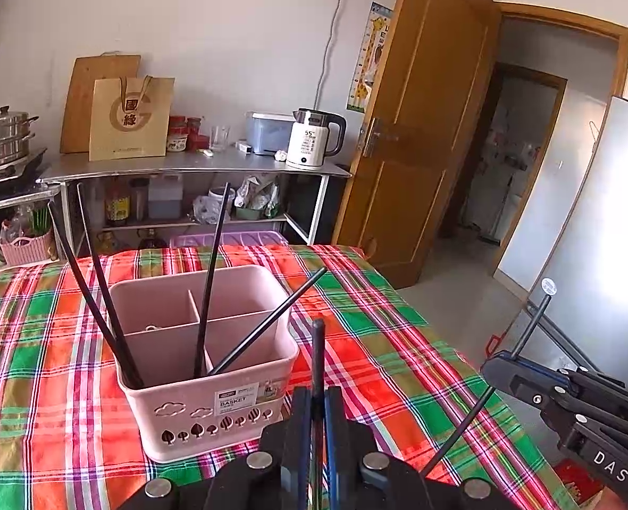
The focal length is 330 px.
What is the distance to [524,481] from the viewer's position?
262mm

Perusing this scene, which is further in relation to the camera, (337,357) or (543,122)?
(543,122)

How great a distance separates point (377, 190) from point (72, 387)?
4.635 feet

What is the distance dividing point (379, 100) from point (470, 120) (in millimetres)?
731

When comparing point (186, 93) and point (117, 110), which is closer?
point (117, 110)

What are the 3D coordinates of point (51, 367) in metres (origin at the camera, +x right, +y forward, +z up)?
(-0.315, 0.279, -0.116)

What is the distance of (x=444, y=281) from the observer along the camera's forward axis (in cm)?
234.4

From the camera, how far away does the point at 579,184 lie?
1902mm

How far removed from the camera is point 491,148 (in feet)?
10.076

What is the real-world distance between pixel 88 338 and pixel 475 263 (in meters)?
3.117

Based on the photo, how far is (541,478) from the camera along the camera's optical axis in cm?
26.4

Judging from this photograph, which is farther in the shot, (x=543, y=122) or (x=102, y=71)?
(x=543, y=122)

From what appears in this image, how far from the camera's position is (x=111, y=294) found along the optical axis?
229mm

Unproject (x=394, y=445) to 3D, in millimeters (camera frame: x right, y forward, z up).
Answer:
(87, 298, -200)

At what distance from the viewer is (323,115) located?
1.174m

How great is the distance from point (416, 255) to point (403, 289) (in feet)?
0.835

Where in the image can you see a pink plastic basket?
(212, 357)

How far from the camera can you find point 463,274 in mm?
2560
